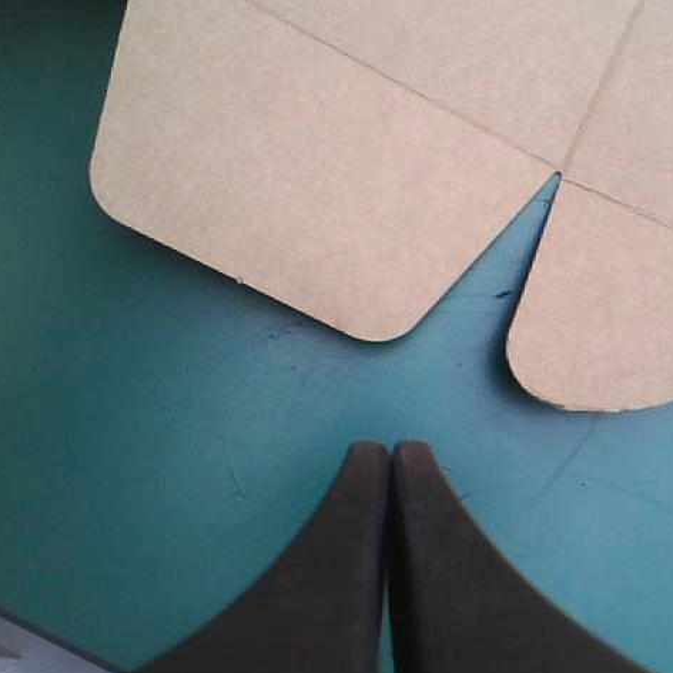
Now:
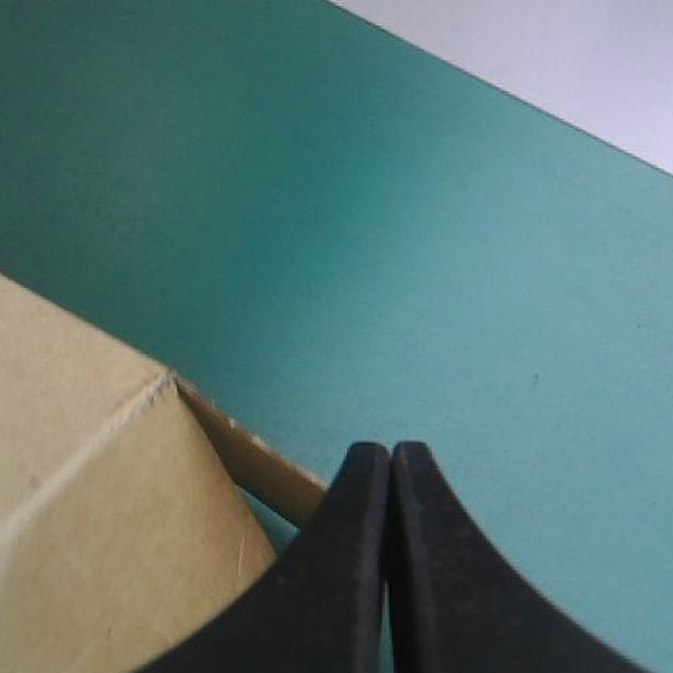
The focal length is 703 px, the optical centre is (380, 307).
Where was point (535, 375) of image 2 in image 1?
out of view
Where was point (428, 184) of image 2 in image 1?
out of view
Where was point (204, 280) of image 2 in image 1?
out of view
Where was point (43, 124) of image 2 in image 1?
out of view
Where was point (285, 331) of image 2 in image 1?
out of view
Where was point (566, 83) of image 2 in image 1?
out of view
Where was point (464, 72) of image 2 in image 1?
out of view
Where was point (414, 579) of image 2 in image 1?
on the gripper
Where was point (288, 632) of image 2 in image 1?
on the gripper
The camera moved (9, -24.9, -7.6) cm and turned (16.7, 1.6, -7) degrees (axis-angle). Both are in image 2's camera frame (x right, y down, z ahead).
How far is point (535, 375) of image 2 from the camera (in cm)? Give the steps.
In image 1: out of view, so can't triangulate
Depth ~ 48.9 cm
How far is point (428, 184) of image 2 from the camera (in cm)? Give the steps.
In image 1: out of view, so can't triangulate
Depth ~ 55.3 cm
